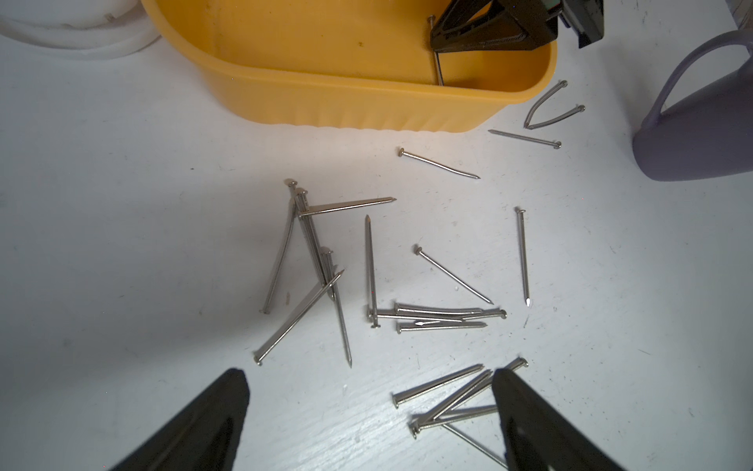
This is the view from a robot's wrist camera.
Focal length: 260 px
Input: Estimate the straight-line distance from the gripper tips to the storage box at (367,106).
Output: about 14.2 cm
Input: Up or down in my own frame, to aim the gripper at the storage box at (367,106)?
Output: up
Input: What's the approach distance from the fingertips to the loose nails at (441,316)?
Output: about 8.4 cm
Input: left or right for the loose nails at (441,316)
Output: right
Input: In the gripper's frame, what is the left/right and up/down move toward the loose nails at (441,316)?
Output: 5.0 cm to the right, 5.2 cm down
